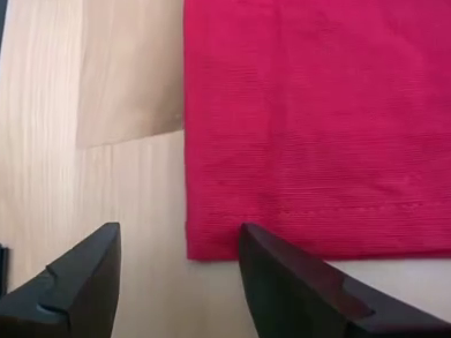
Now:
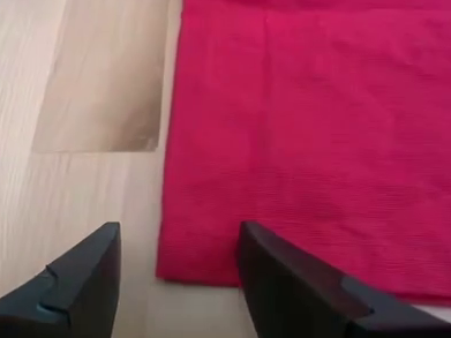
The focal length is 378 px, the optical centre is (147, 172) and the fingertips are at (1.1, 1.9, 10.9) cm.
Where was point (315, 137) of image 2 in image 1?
[337, 93]
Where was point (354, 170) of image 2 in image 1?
[382, 122]
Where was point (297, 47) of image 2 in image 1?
out of view
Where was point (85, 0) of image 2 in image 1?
out of view
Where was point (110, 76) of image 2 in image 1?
[136, 61]
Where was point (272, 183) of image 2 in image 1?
[293, 151]
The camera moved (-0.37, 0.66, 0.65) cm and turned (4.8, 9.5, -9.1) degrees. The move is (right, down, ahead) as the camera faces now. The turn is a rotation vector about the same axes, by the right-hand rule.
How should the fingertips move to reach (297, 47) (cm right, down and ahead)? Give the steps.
In image 1: out of view, so can't triangulate
Depth by eye: about 13.7 cm
Right of the camera = (x - centre x) * depth / focal length = (297 - 147) * 13.7 / 378 = 5.4 cm
Down from the camera = (y - centre y) * depth / focal length = (47 - 172) * 13.7 / 378 = -4.5 cm
From the fingertips = (right, down, depth) - fingertips = (5.4, -4.5, 13.7) - (1.1, 1.9, 10.9) = (4.3, -6.4, 2.8) cm
Between the fingers? no
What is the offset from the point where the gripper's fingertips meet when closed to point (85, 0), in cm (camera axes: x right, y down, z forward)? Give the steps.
In image 1: out of view, so can't triangulate
Depth by eye: about 16.5 cm
Right of the camera = (x - centre x) * depth / focal length = (85 - 147) * 16.5 / 378 = -2.7 cm
Down from the camera = (y - centre y) * depth / focal length = (0 - 172) * 16.5 / 378 = -7.5 cm
From the fingertips = (right, down, depth) - fingertips = (-2.7, -7.5, 16.5) - (1.1, 1.9, 10.9) = (-3.8, -9.4, 5.6) cm
Between the fingers? no
